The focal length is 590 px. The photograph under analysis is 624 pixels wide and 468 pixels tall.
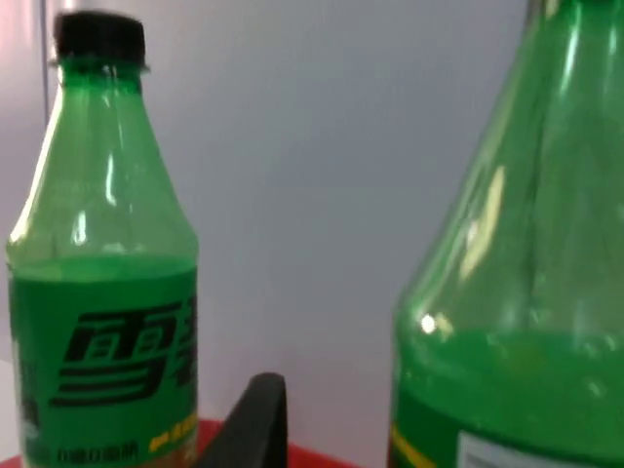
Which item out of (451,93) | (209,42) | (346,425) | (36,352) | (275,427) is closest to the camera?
(275,427)

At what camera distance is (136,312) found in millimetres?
190

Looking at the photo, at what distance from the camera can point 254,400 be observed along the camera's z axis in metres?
0.102

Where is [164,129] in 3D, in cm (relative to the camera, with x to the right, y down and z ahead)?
(-9.9, -8.2, 40.2)

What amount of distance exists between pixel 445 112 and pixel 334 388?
166 millimetres

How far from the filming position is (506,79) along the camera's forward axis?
0.269 m

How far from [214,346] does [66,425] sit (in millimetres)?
214

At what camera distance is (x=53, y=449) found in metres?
0.185

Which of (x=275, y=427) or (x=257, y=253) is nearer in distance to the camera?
(x=275, y=427)

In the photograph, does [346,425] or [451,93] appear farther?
[346,425]

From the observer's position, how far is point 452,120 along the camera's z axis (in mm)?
286

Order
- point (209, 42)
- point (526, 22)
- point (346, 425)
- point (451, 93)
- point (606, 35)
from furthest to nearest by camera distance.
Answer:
point (209, 42) > point (346, 425) > point (451, 93) > point (526, 22) > point (606, 35)

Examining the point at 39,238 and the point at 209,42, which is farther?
the point at 209,42

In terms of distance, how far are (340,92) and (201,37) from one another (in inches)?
4.39

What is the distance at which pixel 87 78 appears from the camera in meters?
0.192

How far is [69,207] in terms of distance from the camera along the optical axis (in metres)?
0.191

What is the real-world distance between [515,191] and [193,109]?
21.8 centimetres

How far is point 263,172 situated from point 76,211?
0.579 ft

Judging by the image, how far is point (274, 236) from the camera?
14.12 inches

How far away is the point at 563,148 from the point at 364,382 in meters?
0.164

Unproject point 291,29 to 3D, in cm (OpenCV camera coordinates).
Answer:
(-1.1, -12.4, 33.4)

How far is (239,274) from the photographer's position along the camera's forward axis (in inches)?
14.90

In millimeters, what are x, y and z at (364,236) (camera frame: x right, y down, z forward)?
(29, -8, 322)
